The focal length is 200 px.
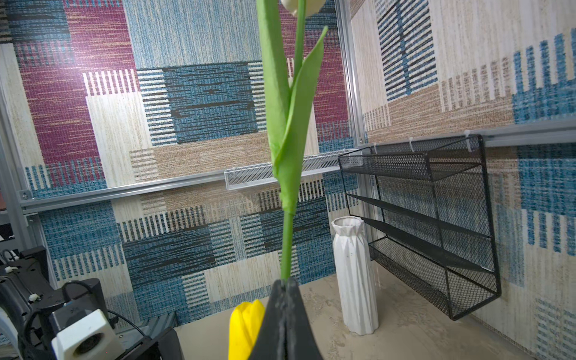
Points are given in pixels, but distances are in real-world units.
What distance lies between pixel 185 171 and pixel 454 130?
71.7 centimetres

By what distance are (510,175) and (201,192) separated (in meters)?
0.74

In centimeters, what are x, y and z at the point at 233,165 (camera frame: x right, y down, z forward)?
(-17.1, -3.9, 67.5)

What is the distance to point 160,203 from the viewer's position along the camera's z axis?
0.63 metres

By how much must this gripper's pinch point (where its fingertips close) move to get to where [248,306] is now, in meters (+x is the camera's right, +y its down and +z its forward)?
(-0.023, 0.028, 0.038)

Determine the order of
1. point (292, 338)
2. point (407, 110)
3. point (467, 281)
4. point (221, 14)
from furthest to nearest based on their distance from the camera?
point (221, 14), point (407, 110), point (467, 281), point (292, 338)

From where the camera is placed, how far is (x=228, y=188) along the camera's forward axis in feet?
1.95

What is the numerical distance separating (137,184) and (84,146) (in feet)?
0.57

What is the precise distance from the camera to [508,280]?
15.80 inches

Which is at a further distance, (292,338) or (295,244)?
(295,244)

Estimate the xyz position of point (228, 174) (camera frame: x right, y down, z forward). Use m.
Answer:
(-0.165, -0.008, 0.591)

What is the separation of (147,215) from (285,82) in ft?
2.28

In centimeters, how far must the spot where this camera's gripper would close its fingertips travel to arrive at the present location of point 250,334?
4.5

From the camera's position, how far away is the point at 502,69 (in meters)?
0.35

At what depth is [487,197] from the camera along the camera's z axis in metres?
0.37

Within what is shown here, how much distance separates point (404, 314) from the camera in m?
0.49

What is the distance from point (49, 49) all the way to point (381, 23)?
907mm

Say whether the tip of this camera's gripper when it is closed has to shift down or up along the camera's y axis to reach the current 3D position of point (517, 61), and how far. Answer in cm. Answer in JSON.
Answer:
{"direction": "up", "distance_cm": 22.7}

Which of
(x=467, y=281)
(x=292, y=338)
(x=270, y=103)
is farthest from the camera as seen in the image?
(x=467, y=281)

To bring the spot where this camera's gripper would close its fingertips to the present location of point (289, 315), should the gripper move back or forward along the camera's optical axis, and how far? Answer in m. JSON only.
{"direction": "back", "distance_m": 0.023}

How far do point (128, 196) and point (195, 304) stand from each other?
1.272ft

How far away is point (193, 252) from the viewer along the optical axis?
665mm

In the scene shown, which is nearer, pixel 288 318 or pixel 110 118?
pixel 288 318

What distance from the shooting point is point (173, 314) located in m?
0.65

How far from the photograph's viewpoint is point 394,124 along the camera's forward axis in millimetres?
598

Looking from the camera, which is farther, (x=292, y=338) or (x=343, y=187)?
(x=343, y=187)

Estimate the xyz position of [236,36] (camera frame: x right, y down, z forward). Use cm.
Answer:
(-15.5, -42.3, 64.9)
